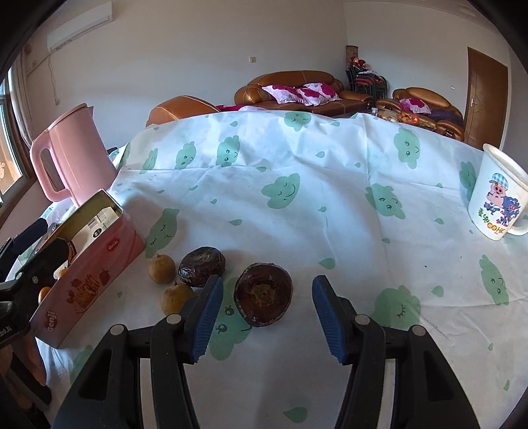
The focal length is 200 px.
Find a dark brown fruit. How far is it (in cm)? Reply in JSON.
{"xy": [264, 288], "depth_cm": 12.3}
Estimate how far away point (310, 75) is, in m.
2.453
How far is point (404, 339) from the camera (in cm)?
6.0
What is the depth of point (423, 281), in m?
0.126
